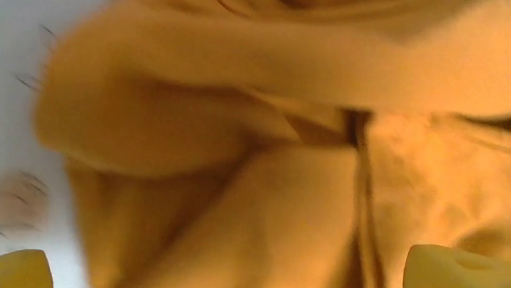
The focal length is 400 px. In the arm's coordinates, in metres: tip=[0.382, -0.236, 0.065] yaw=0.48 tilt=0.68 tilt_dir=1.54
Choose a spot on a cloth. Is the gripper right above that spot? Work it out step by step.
Cloth: pixel (252, 213)
Spot straight below the gripper: (193, 245)
Gap right in the image ≈ 0.017 m
Gap up in the image ≈ 0.009 m
Image right, in the arm's axes = (cos(yaw), sin(yaw)) = (cos(0.48), sin(0.48)) = (0.887, 0.462)
Image up, in the arm's axes = (-sin(yaw), cos(yaw)) = (-0.462, 0.887)
Move = gap right × image right + gap up × image up = 0.017 × (0.887, 0.462) + 0.009 × (-0.462, 0.887) = (0.011, 0.016) m
New position = tip + move = (0.382, -0.236) + (0.011, 0.016) = (0.393, -0.220) m
Length of the move = √(0.011² + 0.016²) = 0.019 m
Lined up (within 0.02 m)? 0.019 < 0.02, so yes
